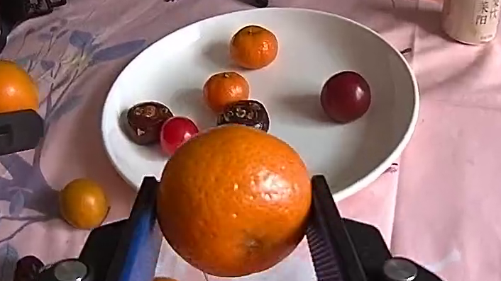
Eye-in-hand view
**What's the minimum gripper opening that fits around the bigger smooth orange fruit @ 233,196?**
Approximately 3.7 cm

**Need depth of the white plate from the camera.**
Approximately 41.9 cm

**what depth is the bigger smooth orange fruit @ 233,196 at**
Approximately 9.9 cm

